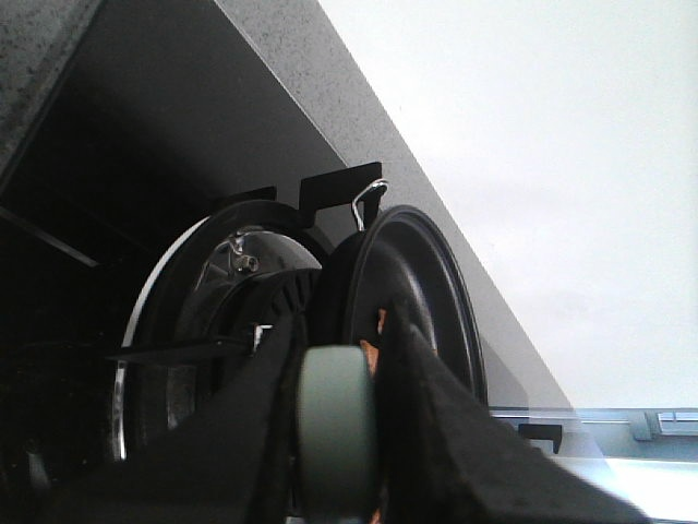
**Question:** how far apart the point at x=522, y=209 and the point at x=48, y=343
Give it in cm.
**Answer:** 48.5 centimeters.

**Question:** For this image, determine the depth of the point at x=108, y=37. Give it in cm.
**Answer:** 21.9 centimeters.

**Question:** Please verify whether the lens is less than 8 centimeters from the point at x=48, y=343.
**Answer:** No.

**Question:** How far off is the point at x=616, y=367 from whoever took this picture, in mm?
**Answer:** 909 millimeters.

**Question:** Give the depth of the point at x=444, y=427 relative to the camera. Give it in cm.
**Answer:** 7.5 centimeters.

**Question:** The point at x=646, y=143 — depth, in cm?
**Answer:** 46.1 centimeters.

